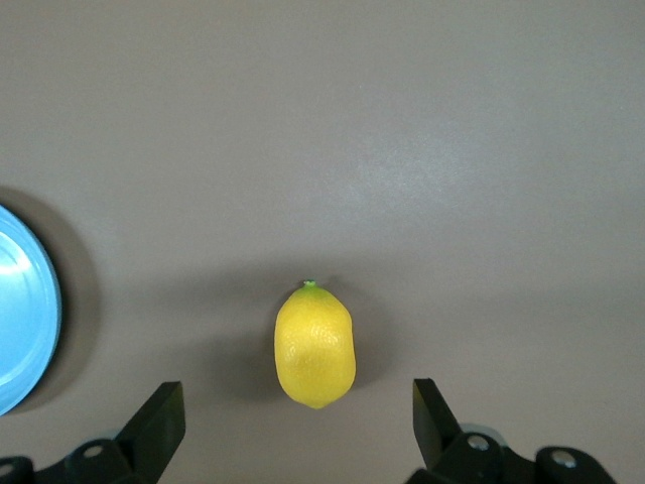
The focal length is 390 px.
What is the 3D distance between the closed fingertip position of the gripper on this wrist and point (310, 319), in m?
0.107

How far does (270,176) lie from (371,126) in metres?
0.090

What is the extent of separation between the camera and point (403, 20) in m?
0.304

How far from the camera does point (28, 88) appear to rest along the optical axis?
0.319m

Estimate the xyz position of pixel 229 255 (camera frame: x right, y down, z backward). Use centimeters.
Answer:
(-7.8, 1.0, -32.0)

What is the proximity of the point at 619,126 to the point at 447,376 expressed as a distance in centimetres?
24.0

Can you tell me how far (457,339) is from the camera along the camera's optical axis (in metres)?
0.317

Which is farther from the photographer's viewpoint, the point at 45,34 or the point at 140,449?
the point at 45,34

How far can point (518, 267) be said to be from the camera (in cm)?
31.1

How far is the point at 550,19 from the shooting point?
11.81 inches

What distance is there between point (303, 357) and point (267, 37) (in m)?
0.248

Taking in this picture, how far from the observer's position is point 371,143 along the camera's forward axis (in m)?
0.311

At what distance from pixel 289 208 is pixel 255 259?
51mm

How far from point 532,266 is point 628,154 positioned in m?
0.114

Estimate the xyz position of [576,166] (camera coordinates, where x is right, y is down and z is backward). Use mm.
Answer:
(199, -61, -305)

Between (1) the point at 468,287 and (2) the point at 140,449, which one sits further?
(1) the point at 468,287

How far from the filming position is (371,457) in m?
0.325

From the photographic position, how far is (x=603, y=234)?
307 mm

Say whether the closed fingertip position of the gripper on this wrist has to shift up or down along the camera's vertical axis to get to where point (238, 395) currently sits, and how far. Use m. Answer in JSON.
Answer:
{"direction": "down", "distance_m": 0.068}

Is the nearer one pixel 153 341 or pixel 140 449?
pixel 140 449

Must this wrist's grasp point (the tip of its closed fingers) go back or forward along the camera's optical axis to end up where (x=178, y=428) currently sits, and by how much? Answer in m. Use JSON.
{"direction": "back", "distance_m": 0.019}

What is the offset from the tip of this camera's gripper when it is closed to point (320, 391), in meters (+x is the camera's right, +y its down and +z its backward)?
(0.008, 0.042, -0.104)

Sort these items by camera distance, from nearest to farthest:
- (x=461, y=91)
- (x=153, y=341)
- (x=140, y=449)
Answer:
(x=140, y=449)
(x=461, y=91)
(x=153, y=341)

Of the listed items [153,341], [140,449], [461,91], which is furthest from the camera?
[153,341]

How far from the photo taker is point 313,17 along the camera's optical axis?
0.307 meters

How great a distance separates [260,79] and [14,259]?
0.818ft

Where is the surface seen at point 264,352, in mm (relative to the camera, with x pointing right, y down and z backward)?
(-50, 90, -324)
